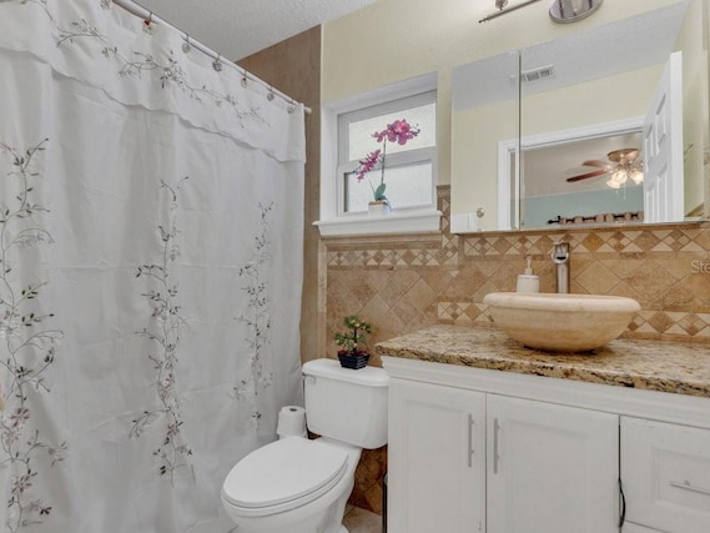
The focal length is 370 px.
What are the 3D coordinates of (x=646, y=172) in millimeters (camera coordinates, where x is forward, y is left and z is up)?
(1203, -966, 309)

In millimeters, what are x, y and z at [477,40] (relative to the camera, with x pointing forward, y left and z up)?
(1550, -514, 946)

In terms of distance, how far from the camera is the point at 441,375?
1.06m

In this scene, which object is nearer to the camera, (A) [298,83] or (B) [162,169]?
(B) [162,169]

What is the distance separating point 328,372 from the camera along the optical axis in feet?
5.24

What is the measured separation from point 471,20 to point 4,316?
1.92m

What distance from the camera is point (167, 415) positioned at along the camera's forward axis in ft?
4.59

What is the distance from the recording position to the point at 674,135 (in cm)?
117

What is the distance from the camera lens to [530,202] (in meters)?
1.39

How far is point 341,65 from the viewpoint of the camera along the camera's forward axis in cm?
193

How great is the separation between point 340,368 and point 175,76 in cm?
131

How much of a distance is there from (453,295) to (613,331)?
2.21ft

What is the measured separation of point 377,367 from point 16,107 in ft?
4.95

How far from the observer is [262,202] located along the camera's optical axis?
1.79 meters

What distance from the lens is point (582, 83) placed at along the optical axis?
1302 mm

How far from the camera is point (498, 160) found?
146 centimetres

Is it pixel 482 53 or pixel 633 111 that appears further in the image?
pixel 482 53

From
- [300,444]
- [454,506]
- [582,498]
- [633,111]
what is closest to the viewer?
[582,498]

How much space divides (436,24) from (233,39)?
1.12 meters

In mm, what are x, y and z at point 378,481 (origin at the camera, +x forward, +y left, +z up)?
(1738, -113, -1001)

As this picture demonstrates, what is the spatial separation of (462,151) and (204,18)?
1463mm

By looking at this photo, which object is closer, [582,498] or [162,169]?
[582,498]

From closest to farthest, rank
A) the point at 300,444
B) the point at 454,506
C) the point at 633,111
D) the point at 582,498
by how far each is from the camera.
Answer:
the point at 582,498, the point at 454,506, the point at 633,111, the point at 300,444
